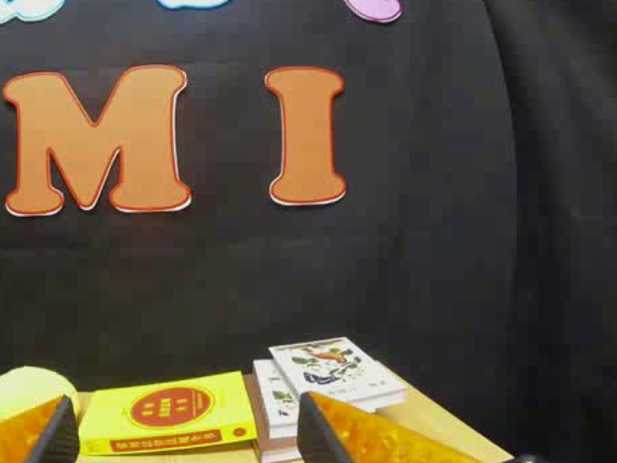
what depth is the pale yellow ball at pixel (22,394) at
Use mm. Around 487 mm.
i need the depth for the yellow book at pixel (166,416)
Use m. It's 0.572 m away.
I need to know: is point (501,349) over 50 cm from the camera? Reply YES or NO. YES.
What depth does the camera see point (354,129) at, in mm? Depth: 891 mm.
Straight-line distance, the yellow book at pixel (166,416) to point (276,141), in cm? It comes to 60.1 cm.
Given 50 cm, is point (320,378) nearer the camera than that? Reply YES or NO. NO.
